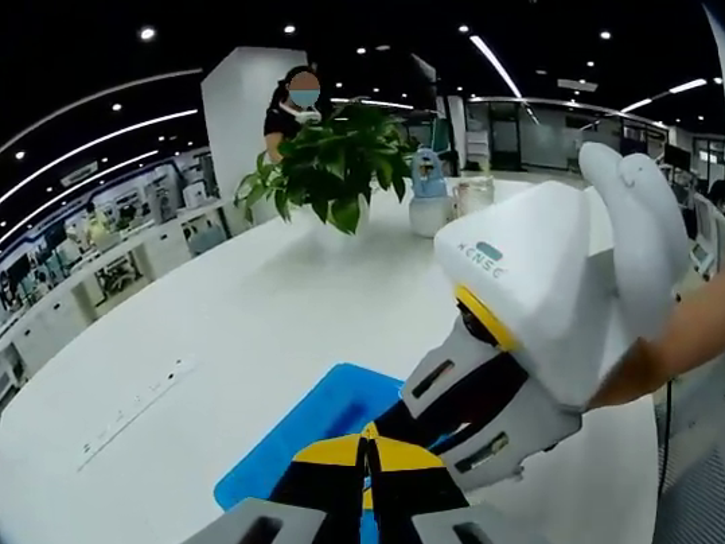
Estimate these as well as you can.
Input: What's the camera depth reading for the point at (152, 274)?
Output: 202.3 cm
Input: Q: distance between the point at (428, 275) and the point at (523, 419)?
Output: 40.5 cm
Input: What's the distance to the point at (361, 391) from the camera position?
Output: 24.7 cm
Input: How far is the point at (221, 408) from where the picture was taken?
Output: 27.6 cm
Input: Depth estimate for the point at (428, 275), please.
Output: 49.1 cm
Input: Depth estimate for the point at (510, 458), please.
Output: 8.8 cm
